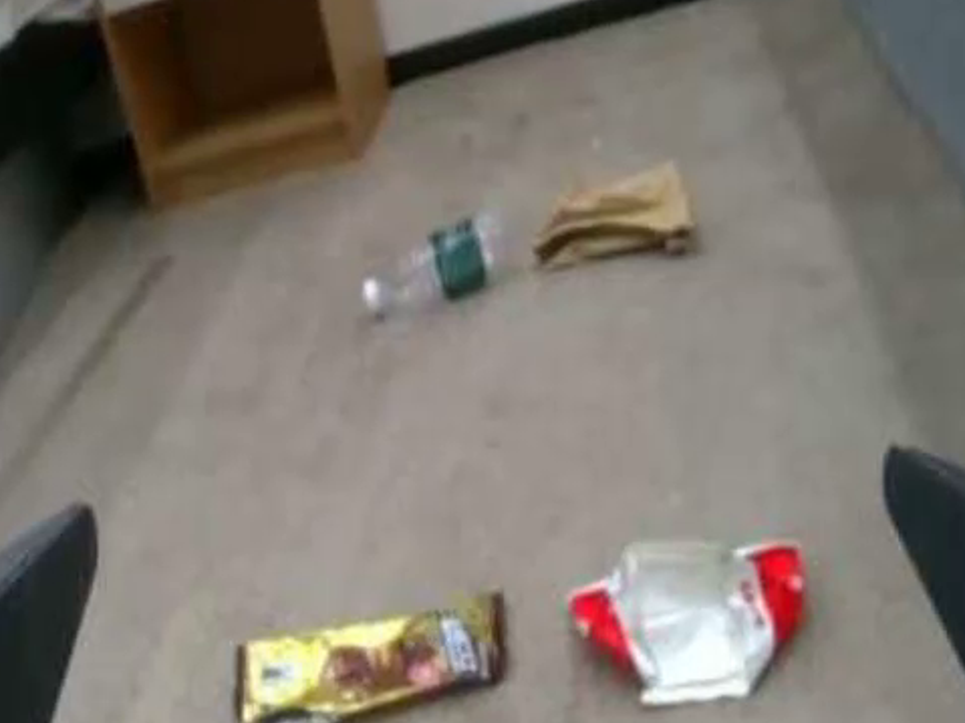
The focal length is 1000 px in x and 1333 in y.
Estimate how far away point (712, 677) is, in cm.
64.7
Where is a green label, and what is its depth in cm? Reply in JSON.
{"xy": [458, 250], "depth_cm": 116.9}
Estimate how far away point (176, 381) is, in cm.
124.6
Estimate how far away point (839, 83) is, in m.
1.349
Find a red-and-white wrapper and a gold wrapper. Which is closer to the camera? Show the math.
Red-and-white wrapper: pixel (694, 613), depth ~ 66.2 cm
Gold wrapper: pixel (305, 683), depth ~ 74.4 cm
Depths: 66.2 < 74.4
Closer: red-and-white wrapper
